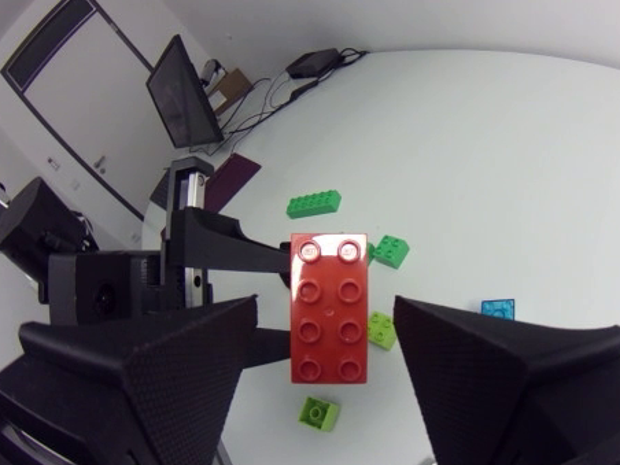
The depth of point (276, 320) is 0.423 meters.
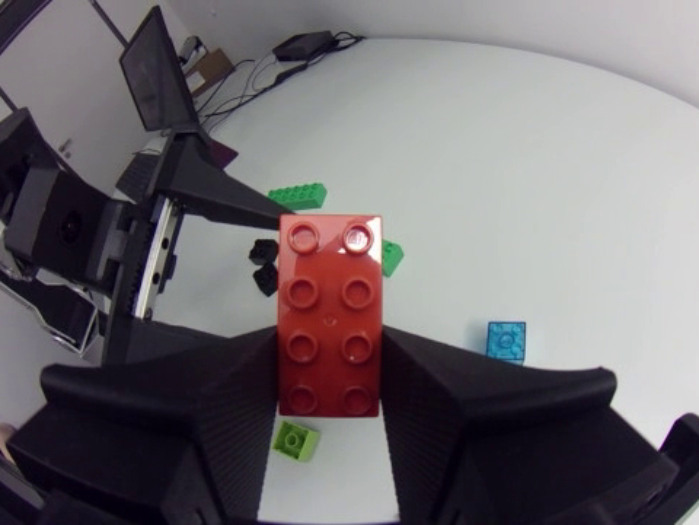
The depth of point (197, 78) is 1.803 meters.
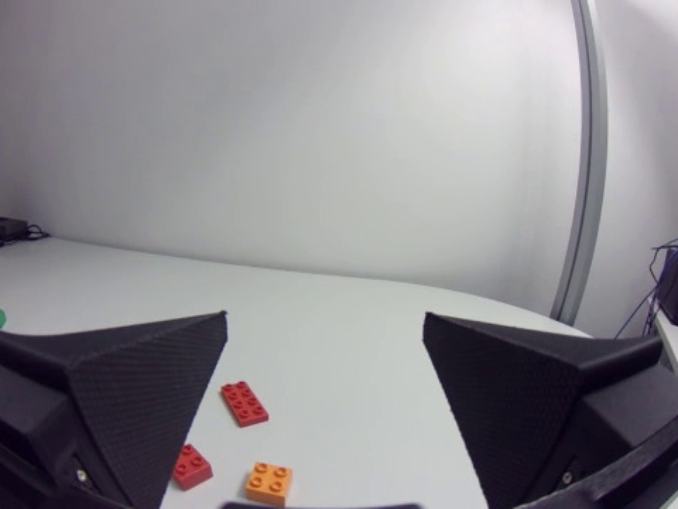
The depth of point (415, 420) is 0.317 meters.
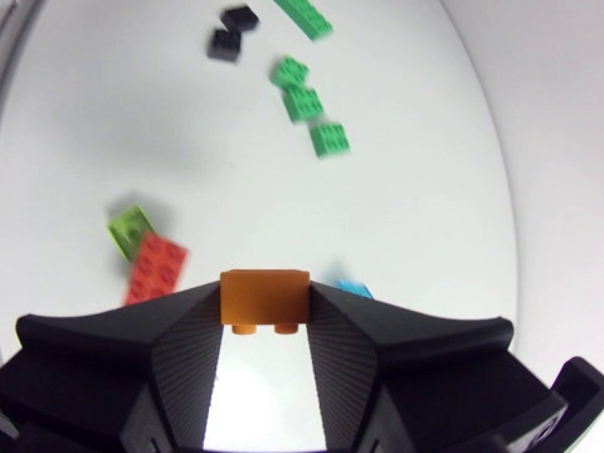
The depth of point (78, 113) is 0.181 meters.
